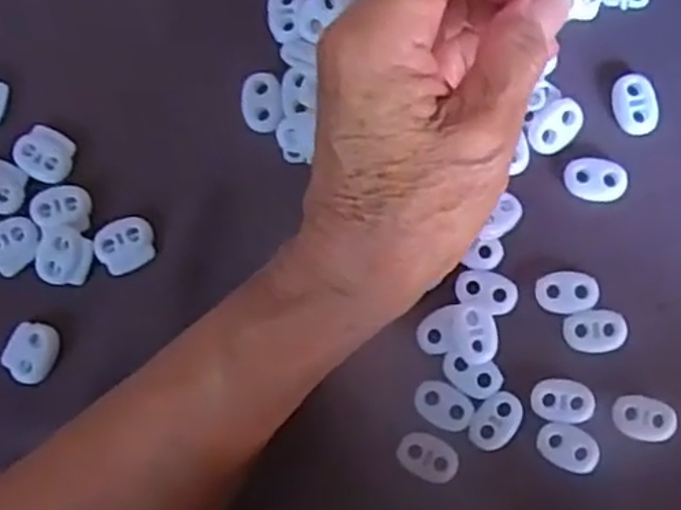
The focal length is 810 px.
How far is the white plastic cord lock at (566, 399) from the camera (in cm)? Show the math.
Edges: (530, 401), (595, 401)
Physical size ≈ 2.4 cm
Apparent size = 595 − 530 = 65 px
Distance from the camera = focal length × physical size ÷ apparent size = 810 × 2.4 ÷ 65 = 29.9 cm
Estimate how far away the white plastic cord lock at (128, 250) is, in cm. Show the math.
Edges: (93, 247), (155, 247)
Physical size ≈ 2.4 cm
Apparent size = 155 − 93 = 62 px
Distance from the camera = focal length × physical size ÷ apparent size = 810 × 2.4 ÷ 62 = 31.4 cm
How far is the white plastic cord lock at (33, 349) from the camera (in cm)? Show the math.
Edges: (46, 323), (17, 382)
Physical size ≈ 2.5 cm
Apparent size = √((46 − 17)² + (382 − 323)²) = 66 px
Distance from the camera = focal length × physical size ÷ apparent size = 810 × 2.5 ÷ 66 = 30.7 cm
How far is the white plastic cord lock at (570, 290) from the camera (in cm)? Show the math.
Edges: (534, 292), (599, 292)
Physical size ≈ 2.4 cm
Apparent size = 599 − 534 = 65 px
Distance from the camera = focal length × physical size ÷ apparent size = 810 × 2.4 ÷ 65 = 29.9 cm
